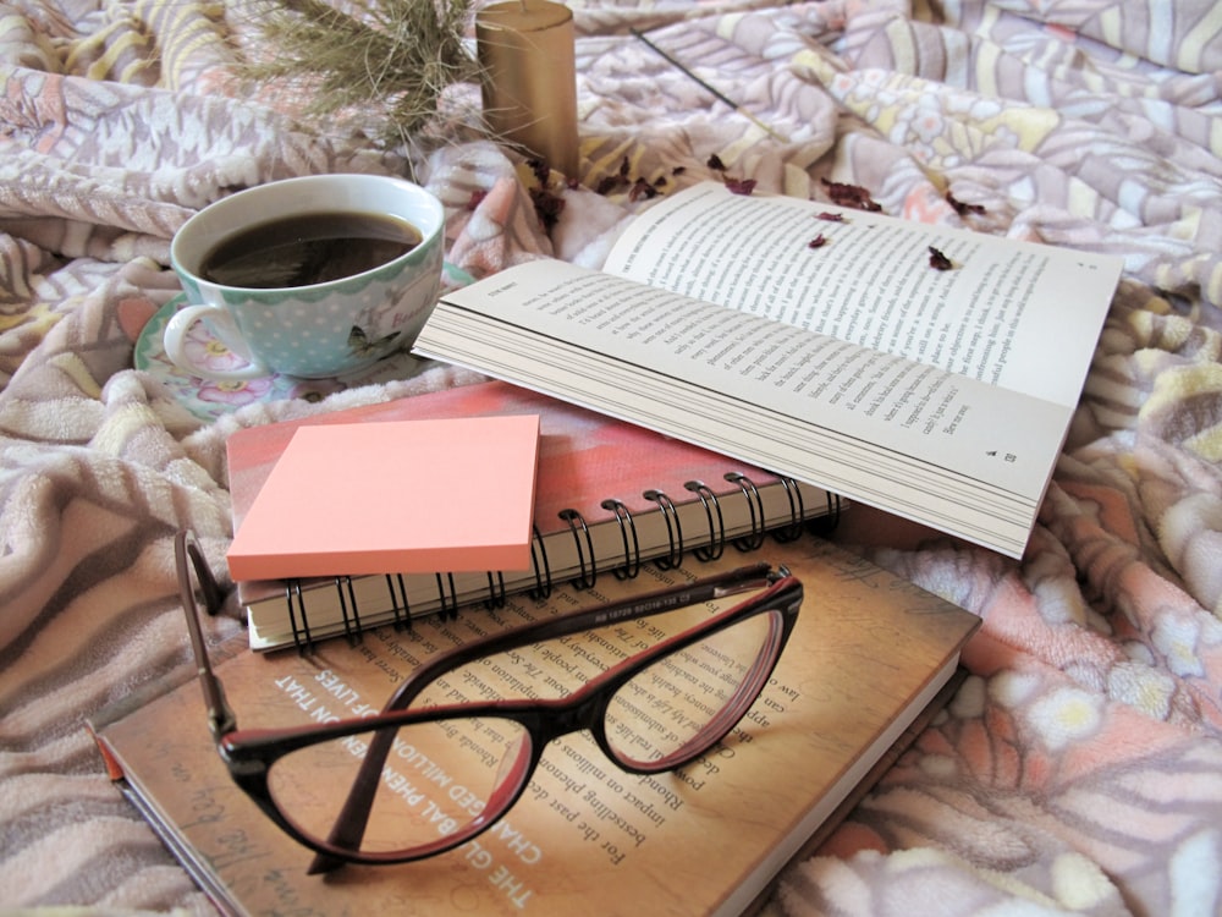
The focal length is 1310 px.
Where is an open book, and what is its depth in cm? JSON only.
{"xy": [815, 349], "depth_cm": 41.4}
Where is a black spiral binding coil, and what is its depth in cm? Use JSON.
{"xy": [583, 555], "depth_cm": 34.9}
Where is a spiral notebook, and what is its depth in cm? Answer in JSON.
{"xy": [574, 514], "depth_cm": 35.1}
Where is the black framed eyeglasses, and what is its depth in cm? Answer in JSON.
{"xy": [497, 742], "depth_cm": 31.1}
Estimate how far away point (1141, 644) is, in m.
0.36
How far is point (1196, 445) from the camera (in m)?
0.42
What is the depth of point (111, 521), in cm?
36.9
